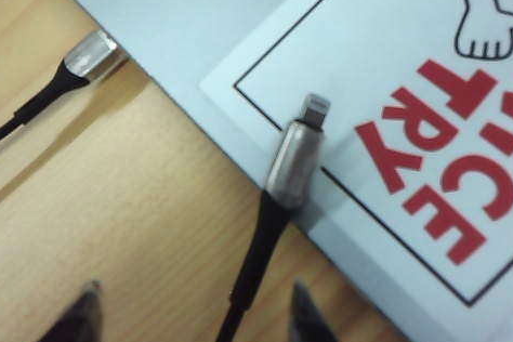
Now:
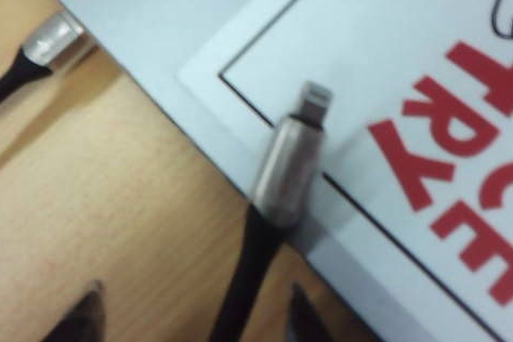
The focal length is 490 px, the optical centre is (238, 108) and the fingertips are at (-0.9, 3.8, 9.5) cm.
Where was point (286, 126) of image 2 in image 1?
[292, 128]
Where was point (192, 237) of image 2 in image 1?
[210, 220]
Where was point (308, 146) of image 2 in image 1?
[310, 144]
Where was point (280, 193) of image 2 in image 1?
[288, 182]
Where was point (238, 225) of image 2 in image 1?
[251, 208]
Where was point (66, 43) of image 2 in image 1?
[102, 57]
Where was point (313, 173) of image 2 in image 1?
[314, 166]
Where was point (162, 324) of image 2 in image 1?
[184, 292]
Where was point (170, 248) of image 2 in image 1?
[191, 229]
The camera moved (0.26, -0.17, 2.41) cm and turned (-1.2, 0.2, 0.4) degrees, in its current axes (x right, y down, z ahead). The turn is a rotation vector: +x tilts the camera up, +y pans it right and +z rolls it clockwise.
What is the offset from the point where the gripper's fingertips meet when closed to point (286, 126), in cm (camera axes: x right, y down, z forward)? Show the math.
In image 1: (292, 128)
Lens distortion: small, but the parallax is too slight for a reliable depth
Depth: about 9.1 cm
Right of the camera = (x - centre x) * depth / focal length = (286 - 238) * 9.1 / 490 = 0.9 cm
Down from the camera = (y - centre y) * depth / focal length = (126 - 108) * 9.1 / 490 = 0.3 cm
From the fingertips = (right, down, depth) - fingertips = (0.9, 0.3, 9.1) - (-0.9, 3.8, 9.5) = (1.8, -3.5, -0.4) cm
Between the fingers? no
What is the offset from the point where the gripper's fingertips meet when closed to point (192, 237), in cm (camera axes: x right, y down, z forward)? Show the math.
In image 1: (210, 220)
Lens distortion: small
With the camera's turn undone = (210, 220) rotated by (1.2, -0.2, -0.4) degrees = (209, 209)
Parallax in y = 209 - 237 = -28 px
Pixels from centre = 209 - 108 = 101 px
Depth = (focal length * move down - pixels from centre * move ahead) / parallax = (490 * (-0.17) - 101 * 2.41) / (-28) = (-83.3 - 243.41) / (-28) = -326.71 / (-28) = 11.7 cm
Right of the camera = (x - centre x) * depth / focal length = (192 - 238) * 11.7 / 490 = -1.1 cm
Down from the camera = (y - centre y) * depth / focal length = (237 - 108) * 11.7 / 490 = 3.1 cm
From the fingertips = (right, down, depth) - fingertips = (-1.1, 3.1, 11.7) - (-0.9, 3.8, 9.5) = (-0.2, -0.7, 2.2) cm
Between the fingers? no
